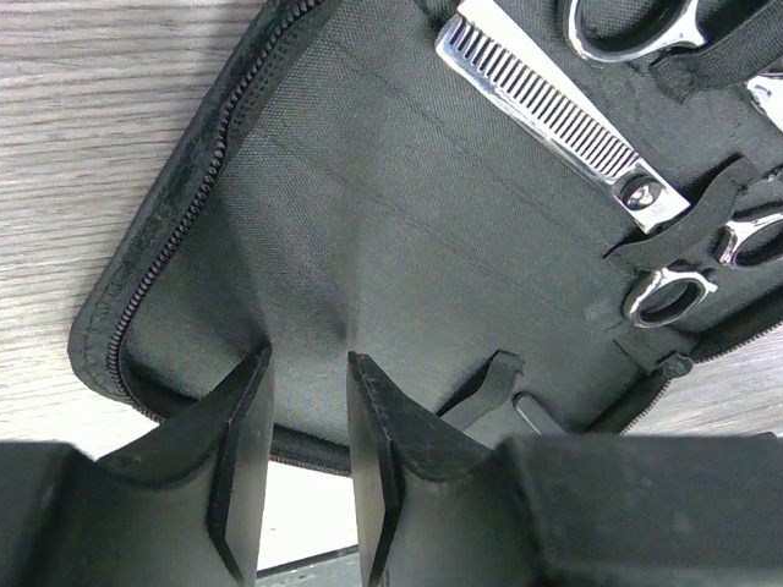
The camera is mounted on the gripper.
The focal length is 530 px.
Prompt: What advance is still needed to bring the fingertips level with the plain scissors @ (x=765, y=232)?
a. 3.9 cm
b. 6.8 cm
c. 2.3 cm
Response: a

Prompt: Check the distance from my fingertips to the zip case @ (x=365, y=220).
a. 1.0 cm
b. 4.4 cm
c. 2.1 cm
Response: b

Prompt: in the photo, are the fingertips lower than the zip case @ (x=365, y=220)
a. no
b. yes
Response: b

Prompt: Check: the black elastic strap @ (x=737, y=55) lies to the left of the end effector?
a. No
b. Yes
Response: a

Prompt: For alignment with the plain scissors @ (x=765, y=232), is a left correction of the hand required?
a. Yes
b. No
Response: b

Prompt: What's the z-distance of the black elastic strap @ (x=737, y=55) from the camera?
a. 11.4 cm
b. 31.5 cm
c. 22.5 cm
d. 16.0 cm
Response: a

